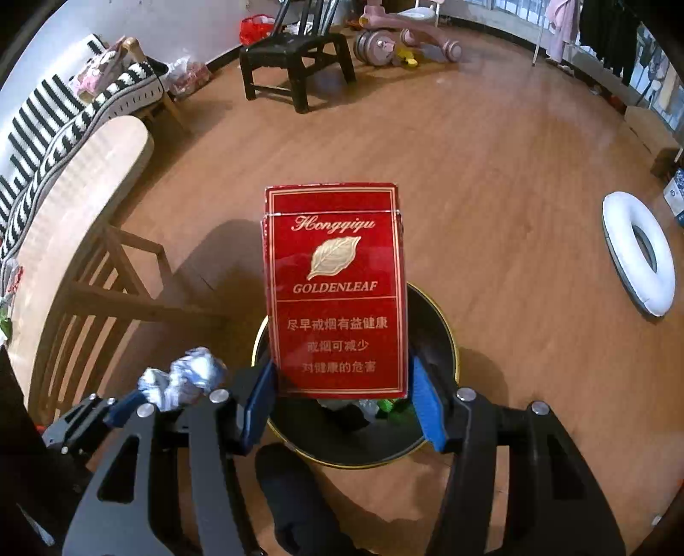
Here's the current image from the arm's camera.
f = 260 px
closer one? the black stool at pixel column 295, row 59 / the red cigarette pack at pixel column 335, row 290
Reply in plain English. Pretty sure it's the red cigarette pack.
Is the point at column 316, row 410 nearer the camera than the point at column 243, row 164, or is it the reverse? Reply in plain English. The point at column 316, row 410, by the look of it.
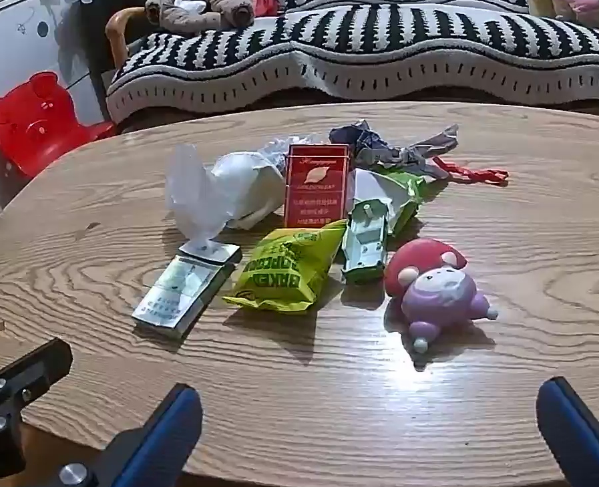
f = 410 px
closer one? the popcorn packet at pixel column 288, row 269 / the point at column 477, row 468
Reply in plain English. Pretty sure it's the point at column 477, row 468.
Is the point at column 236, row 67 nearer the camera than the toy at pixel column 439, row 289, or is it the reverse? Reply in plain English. The toy at pixel column 439, row 289, by the look of it.
